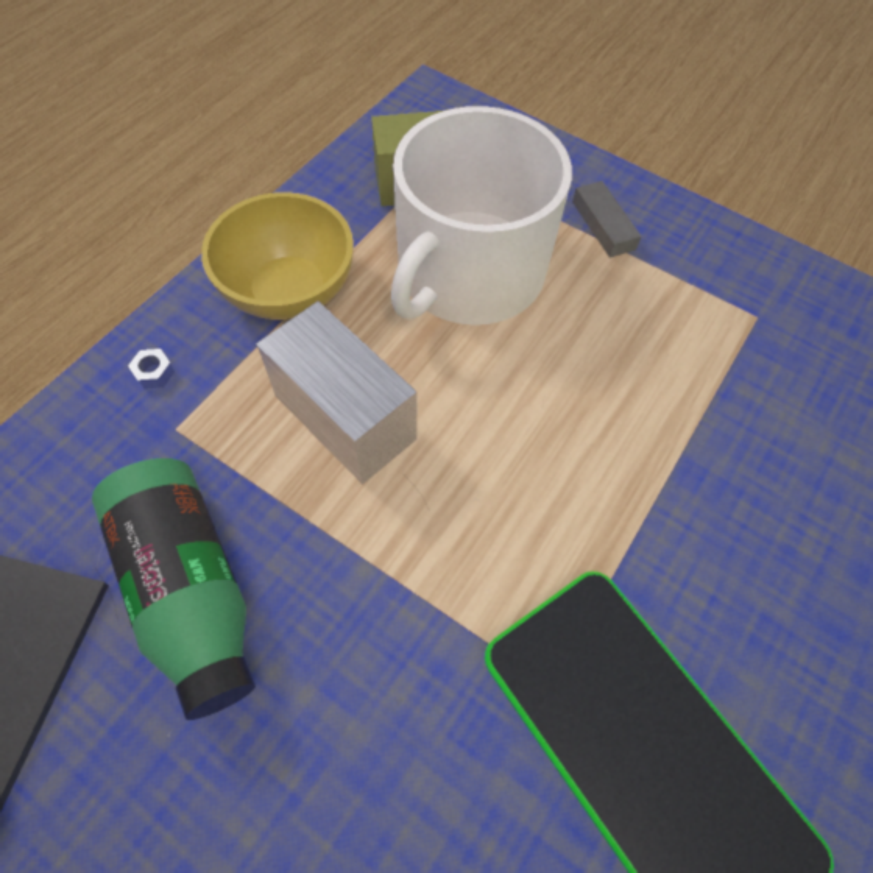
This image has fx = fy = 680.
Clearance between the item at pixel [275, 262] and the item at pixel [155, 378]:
4.6cm
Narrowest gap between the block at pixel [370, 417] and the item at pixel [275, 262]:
1.6cm
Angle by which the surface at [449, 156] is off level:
90°
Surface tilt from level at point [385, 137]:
0°
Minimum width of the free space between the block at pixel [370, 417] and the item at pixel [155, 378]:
6.1cm
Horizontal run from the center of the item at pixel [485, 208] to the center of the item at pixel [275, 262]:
11.6cm
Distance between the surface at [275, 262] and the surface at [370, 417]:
15.9cm
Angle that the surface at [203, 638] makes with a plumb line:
60°
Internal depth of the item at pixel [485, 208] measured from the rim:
7.4cm
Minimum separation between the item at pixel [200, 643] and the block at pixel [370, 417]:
6.1cm
